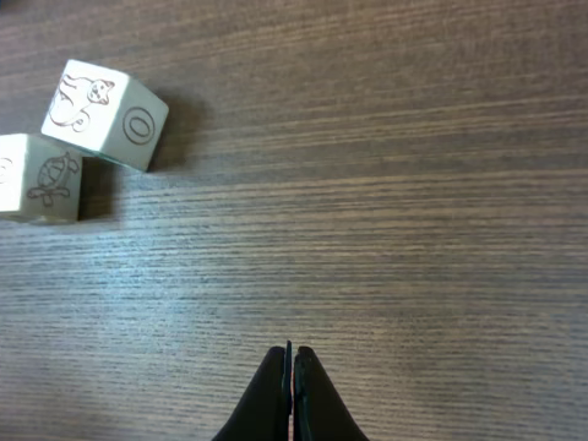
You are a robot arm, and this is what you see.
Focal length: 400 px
* **closest to lens, the spot at column 543, row 344 or the spot at column 15, row 131:** The spot at column 543, row 344
